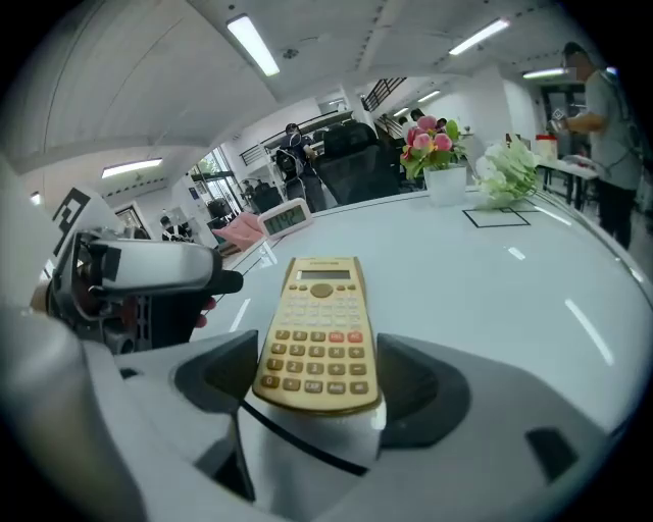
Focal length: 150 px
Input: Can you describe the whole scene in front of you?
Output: Through a fisheye lens, I see a white table with a calculator at my gripper, a digital clock, a white pot of pink flowers and a bunch of pale flowers or leaves. Another gripper-like device is on the left. Behind the table is a bright indoor room with ceiling lights, a black chair and people standing around.
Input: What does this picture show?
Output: A yellowish calculator sits between the dark gripper fingers above a glossy white table, with flowers and a small digital clock further back.
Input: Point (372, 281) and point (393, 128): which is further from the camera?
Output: point (393, 128)
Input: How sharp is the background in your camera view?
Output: Somewhat soft and blurry.
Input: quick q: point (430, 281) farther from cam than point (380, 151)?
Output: No
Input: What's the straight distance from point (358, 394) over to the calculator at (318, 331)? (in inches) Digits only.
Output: 1.8
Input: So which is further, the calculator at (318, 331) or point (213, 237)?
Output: point (213, 237)
